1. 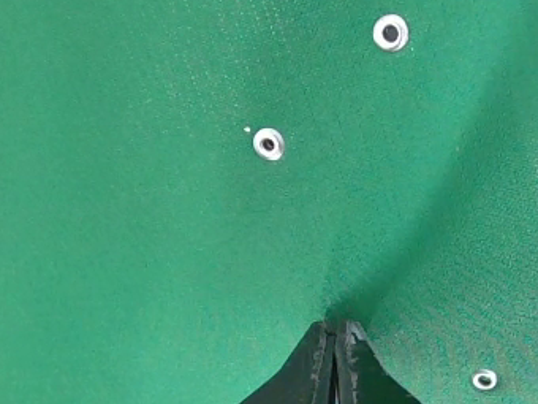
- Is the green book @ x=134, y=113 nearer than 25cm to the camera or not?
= Yes.
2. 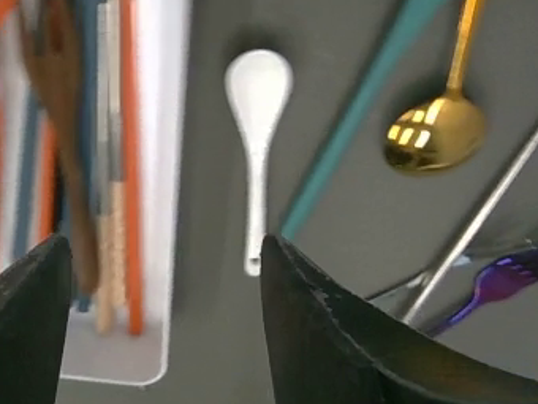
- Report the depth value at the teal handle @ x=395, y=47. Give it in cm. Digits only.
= 24.7
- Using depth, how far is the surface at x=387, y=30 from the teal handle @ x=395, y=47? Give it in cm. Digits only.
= 0.9
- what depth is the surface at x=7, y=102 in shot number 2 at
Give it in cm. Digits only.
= 25.5
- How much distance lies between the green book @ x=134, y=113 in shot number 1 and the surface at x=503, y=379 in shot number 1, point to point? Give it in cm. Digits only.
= 10.7
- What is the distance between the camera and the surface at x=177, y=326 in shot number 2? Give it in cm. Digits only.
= 34.8
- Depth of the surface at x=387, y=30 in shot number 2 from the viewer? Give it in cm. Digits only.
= 25.1
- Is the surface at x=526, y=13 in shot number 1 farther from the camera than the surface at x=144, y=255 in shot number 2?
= No.
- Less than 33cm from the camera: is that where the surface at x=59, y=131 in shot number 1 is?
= Yes.
